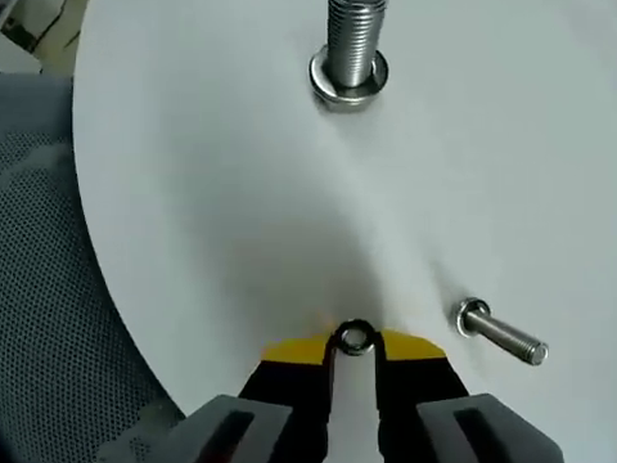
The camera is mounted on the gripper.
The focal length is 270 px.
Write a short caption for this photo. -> Gripper handling metal parts on a white table
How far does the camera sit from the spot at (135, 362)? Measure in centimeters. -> roughly 13.7 cm
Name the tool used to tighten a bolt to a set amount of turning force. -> Torque wrench
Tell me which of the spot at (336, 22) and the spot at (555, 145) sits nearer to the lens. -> the spot at (336, 22)
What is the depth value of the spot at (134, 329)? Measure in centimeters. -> roughly 13.6 cm
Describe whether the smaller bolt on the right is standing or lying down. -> It is lying on its side.
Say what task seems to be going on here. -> Picking up small metal hardware
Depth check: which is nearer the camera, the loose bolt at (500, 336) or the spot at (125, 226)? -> the loose bolt at (500, 336)
